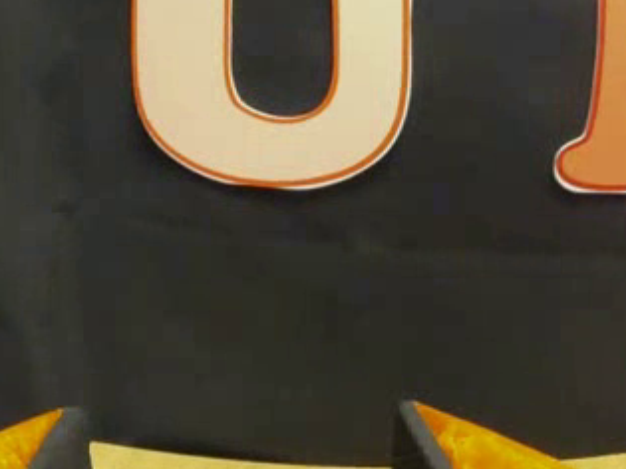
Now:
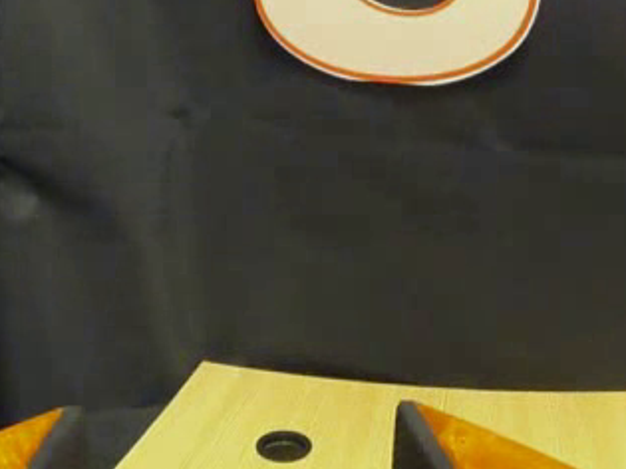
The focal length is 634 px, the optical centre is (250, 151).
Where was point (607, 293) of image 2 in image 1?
[480, 378]
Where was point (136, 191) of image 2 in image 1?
[19, 282]
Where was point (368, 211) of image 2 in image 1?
[242, 305]
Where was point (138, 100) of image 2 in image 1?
[21, 193]
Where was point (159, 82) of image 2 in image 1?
[42, 176]
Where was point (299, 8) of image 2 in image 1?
[177, 113]
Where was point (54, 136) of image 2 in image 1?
out of view
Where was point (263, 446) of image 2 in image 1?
out of view
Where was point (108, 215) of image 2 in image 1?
out of view
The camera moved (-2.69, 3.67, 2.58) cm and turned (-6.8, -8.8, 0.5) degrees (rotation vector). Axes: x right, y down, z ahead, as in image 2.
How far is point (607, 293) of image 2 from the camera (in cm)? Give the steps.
Match in image 1: (480, 378)
Lens distortion: too large to triangulate
Estimated depth ≈ 56.7 cm
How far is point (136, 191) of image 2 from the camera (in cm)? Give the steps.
Match in image 1: (19, 282)
Lens distortion: too large to triangulate
Estimated depth ≈ 70.0 cm
